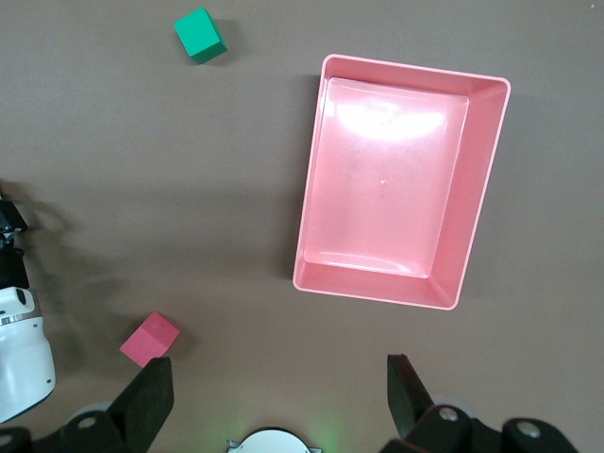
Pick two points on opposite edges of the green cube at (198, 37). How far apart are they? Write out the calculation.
Physical size ≈ 5.3 cm
Edges: (184, 45), (217, 27)
Size in the image = √((217 - 184)² + (45 - 27)²) = 38 px
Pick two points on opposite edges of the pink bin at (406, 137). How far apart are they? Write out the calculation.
Physical size ≈ 32.5 cm
Edges: (384, 300), (418, 67)
Size in the image = √((418 - 384)² + (300 - 67)²) = 235 px
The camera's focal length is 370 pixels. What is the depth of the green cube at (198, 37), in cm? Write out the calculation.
Depth = focal length · physical size / size in the image = 370 · 5.3 / 38 = 51.6 cm
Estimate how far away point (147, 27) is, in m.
0.551
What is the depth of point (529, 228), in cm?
59.9
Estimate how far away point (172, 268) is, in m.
0.639
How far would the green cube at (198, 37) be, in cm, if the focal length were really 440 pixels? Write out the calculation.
Depth = focal length · physical size / size in the image = 440 · 5.3 / 38 = 61.4 cm
